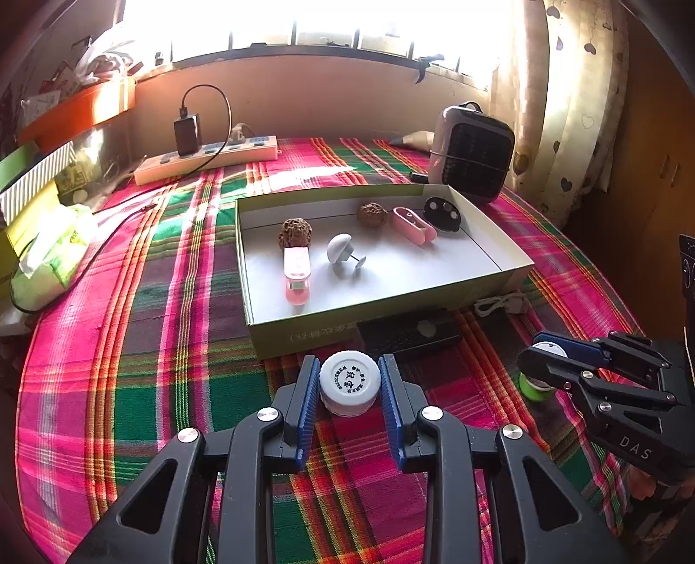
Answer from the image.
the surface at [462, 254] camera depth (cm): 25.0
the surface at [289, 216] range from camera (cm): 24.6
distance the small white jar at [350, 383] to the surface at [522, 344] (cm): 16.1
